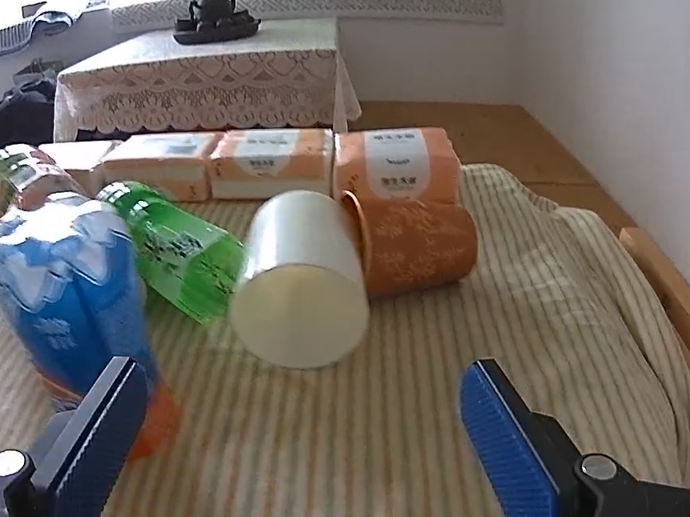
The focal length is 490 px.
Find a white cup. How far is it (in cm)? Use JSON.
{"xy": [301, 311], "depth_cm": 26.0}
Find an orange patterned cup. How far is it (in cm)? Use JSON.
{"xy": [417, 246], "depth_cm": 30.4}
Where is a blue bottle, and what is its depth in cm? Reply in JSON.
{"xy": [61, 260], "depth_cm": 16.9}
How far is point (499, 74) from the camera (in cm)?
171.0
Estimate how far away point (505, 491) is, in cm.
8.3
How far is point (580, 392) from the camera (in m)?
0.235
